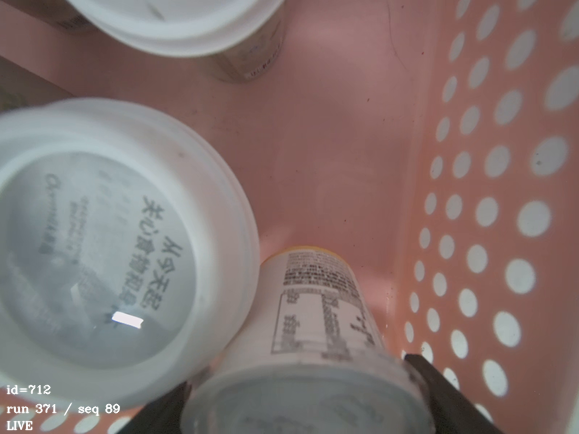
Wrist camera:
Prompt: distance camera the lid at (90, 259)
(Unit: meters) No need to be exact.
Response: That's 0.06 meters.

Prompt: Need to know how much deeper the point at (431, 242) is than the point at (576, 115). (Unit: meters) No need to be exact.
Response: The point at (431, 242) is 0.05 meters farther back.

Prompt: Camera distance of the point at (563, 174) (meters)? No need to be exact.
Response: Depth: 0.06 meters.

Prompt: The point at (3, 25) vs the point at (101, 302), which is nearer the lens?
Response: The point at (101, 302) is closest.

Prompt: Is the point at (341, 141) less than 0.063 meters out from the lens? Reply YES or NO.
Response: NO

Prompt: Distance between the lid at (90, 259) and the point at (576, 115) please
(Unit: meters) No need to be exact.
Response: Around 0.13 meters.

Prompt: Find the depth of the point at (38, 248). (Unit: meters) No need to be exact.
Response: Looks like 0.06 meters.

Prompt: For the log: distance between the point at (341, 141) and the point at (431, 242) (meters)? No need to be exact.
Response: About 0.06 meters.

